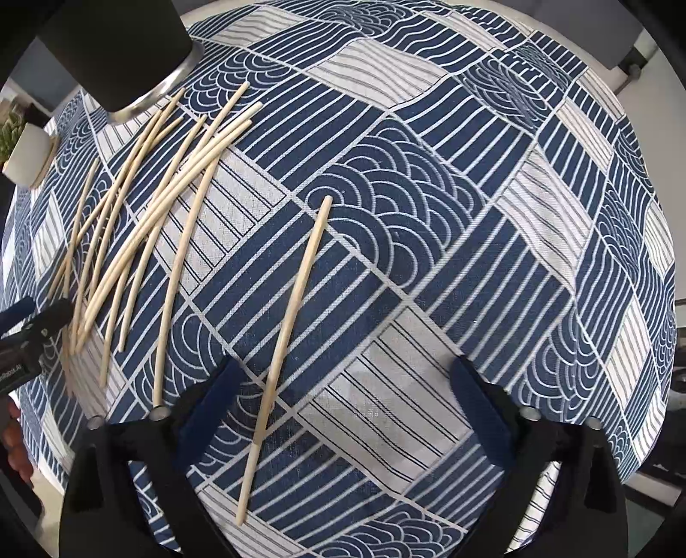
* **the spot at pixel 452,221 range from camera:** 11.5 centimetres
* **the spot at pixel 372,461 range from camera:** 10.2 centimetres
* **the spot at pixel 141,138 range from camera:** 12.3 centimetres
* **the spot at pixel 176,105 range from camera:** 12.8 centimetres
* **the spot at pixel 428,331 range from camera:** 10.9 centimetres
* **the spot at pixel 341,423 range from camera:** 10.5 centimetres
